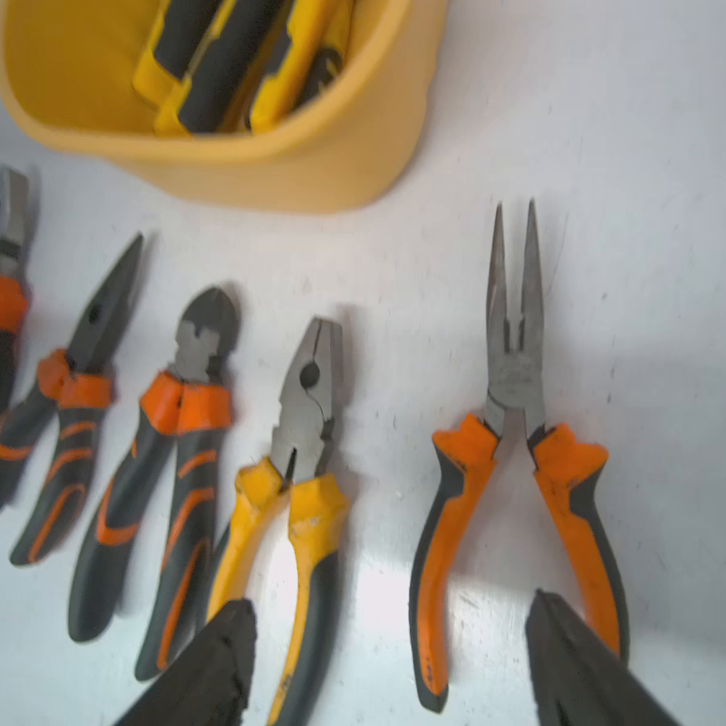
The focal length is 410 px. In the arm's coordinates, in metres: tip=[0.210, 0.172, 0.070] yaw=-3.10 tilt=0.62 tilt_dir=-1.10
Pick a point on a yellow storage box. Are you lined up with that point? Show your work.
Yellow storage box: pixel (66, 49)
Going straight down, the gripper lands at: (417, 530)
Error right in the image ≈ -0.138 m
Error up in the image ≈ 0.184 m
Image right, in the arm's axes = (cos(yaw), sin(yaw)) = (cos(-3.10), sin(-3.10)) = (-0.999, -0.042)
Image up, in the arm's axes = (-sin(yaw), cos(yaw)) = (0.042, -0.999)
Move = error right * image right + error up * image up = -0.138 * (-0.999, -0.042) + 0.184 * (0.042, -0.999) = (0.146, -0.178) m
New position = tip + move = (0.210, 0.172) + (0.146, -0.178) = (0.356, -0.006) m
Distance to move = sqrt(0.146^2 + (-0.178)^2) = 0.230 m
Lined up (within 0.02 m)? 0.230 >= 0.02, so no
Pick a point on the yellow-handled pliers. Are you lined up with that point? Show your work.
Yellow-handled pliers: pixel (288, 475)
Going straight down, the gripper lands at: (417, 530)
Error right in the image ≈ -0.049 m
Error up in the image ≈ 0.019 m
Image right, in the arm's axes = (cos(yaw), sin(yaw)) = (cos(-3.10), sin(-3.10)) = (-0.999, -0.042)
Image up, in the arm's axes = (-sin(yaw), cos(yaw)) = (0.042, -0.999)
Move = error right * image right + error up * image up = -0.049 * (-0.999, -0.042) + 0.019 * (0.042, -0.999) = (0.050, -0.017) m
New position = tip + move = (0.210, 0.172) + (0.050, -0.017) = (0.260, 0.155) m
Distance to move = sqrt(0.050^2 + (-0.017)^2) = 0.053 m
Lined up (within 0.02 m)? 0.053 >= 0.02, so no
